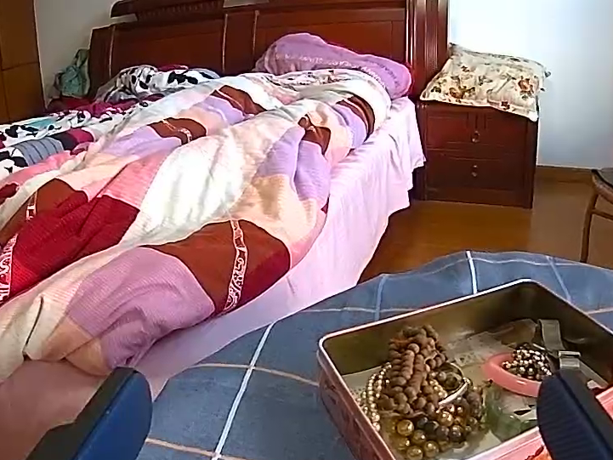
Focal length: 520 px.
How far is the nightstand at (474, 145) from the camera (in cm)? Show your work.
Physical span ≈ 43.3 cm
Edges: (470, 203), (478, 107)
Apparent span = √((478 - 470)² + (203 - 107)²) = 96 px
Depth = focal length × physical span / apparent span = 520 × 43.3 / 96 = 234.5 cm
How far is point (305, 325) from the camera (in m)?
0.448
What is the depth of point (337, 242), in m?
1.220
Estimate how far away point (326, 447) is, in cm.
32.7
